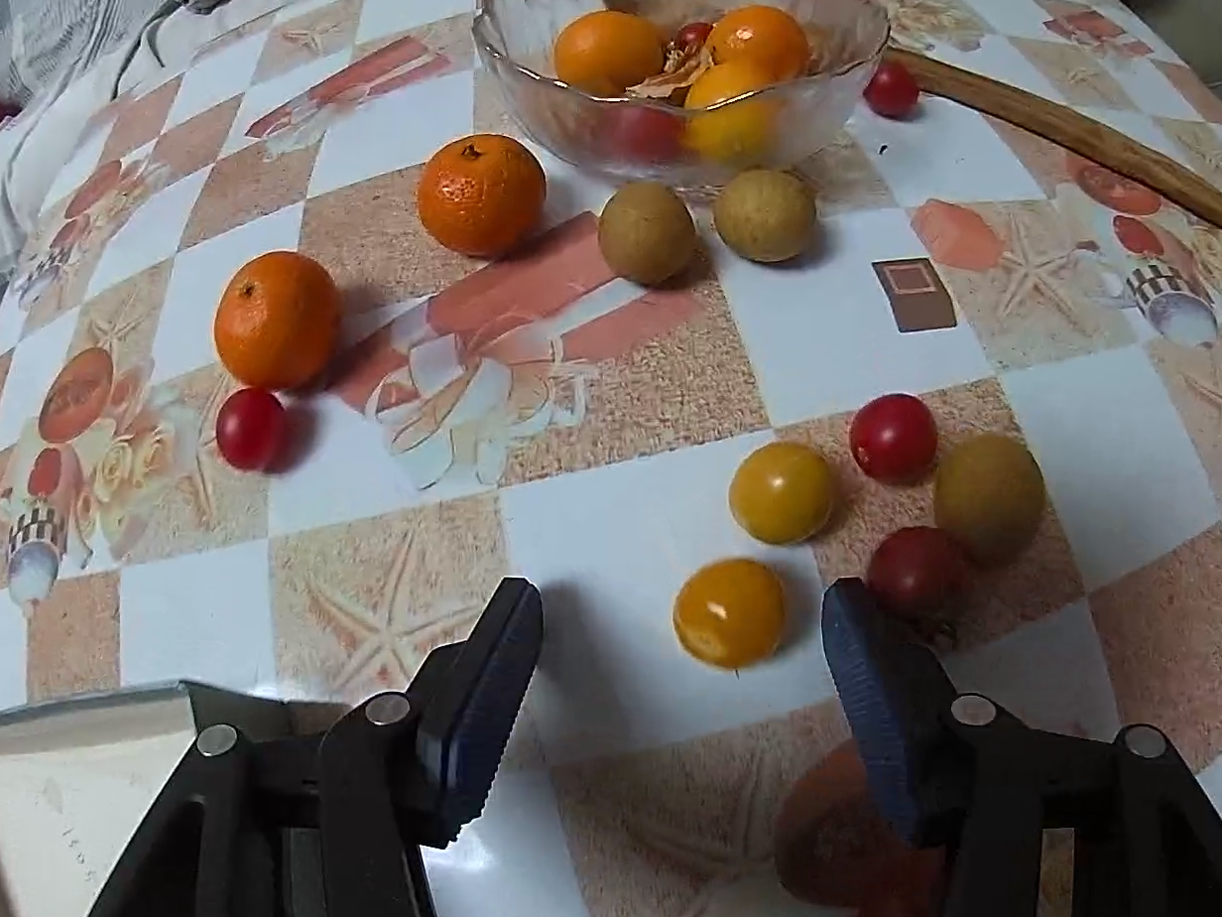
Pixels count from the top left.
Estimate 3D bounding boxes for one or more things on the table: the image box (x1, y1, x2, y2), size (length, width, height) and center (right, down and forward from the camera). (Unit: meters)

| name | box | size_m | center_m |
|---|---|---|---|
| yellow cherry tomato | [673, 558, 786, 669] | [0.020, 0.020, 0.019] | [0.023, 0.032, 0.116] |
| brown round fruit | [933, 434, 1046, 568] | [0.027, 0.025, 0.023] | [0.080, 0.011, 0.116] |
| yellow cherry tomato | [729, 441, 835, 545] | [0.020, 0.018, 0.018] | [0.035, 0.009, 0.124] |
| brown round fruit | [598, 182, 698, 286] | [0.024, 0.021, 0.022] | [0.010, -0.056, 0.152] |
| brown round fruit | [712, 170, 816, 263] | [0.026, 0.019, 0.023] | [0.040, -0.062, 0.151] |

